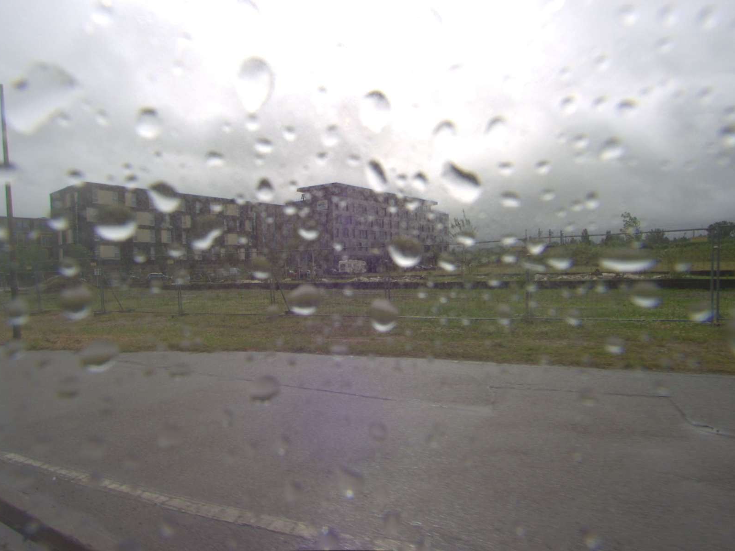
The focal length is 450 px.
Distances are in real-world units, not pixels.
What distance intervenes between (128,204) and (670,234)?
8389 cm

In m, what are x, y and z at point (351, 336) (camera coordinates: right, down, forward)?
(-0.37, 1.26, 9.71)

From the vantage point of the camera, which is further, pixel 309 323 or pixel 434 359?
pixel 309 323

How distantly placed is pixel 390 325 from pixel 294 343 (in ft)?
11.3

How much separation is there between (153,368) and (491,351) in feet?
17.3

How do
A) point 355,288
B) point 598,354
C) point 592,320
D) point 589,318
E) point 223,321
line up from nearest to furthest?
point 598,354
point 592,320
point 589,318
point 223,321
point 355,288

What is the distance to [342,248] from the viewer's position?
12.4 meters

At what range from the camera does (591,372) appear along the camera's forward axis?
18.7ft

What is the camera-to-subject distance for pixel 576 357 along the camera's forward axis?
6.42m

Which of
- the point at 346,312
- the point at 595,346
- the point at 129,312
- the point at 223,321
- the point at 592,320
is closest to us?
the point at 595,346

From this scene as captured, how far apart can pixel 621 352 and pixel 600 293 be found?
17.4 meters

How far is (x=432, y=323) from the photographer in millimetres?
11514

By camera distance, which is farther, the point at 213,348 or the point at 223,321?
the point at 223,321

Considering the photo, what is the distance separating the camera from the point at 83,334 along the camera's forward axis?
10376 millimetres

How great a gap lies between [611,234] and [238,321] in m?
9.20

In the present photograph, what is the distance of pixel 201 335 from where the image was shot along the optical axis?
30.7 feet

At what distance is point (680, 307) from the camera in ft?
45.9

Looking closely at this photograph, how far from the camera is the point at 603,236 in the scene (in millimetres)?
10211

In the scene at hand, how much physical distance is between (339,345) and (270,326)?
3.74 meters

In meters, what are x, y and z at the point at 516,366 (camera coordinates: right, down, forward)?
(1.98, 1.17, 6.16)

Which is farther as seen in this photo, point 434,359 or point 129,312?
point 129,312

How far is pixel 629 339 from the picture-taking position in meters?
7.93

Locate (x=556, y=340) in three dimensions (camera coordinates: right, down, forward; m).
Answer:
(3.28, 1.10, 8.04)
